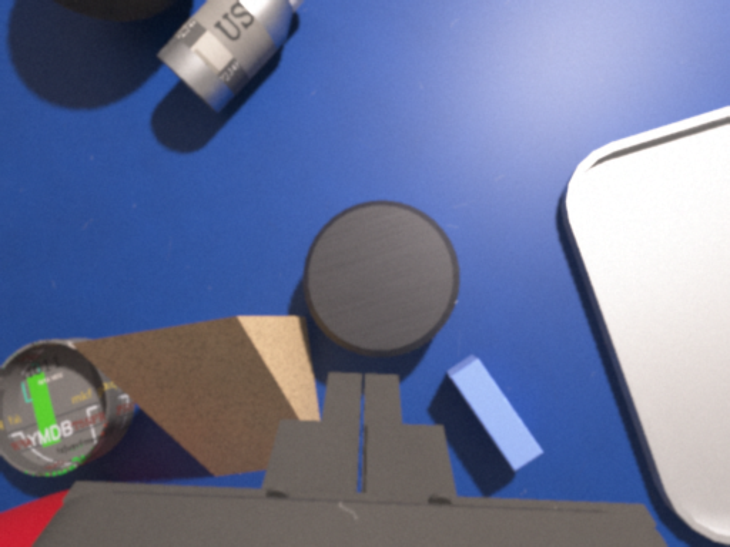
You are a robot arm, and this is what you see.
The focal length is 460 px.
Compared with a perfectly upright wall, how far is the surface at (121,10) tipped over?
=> 16°.
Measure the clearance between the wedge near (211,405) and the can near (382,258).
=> 1.0 cm.
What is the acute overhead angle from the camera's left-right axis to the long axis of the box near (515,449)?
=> 56°.
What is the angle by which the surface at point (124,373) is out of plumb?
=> 39°.
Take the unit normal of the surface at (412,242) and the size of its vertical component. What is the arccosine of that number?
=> 0°.
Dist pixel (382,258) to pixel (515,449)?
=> 11.9 cm.
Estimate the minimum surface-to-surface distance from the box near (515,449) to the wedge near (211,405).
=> 7.9 cm.
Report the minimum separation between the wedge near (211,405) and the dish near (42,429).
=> 4.6 cm.
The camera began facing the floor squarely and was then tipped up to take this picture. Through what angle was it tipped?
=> 8°.
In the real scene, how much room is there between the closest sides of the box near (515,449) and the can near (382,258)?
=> 2.2 cm.
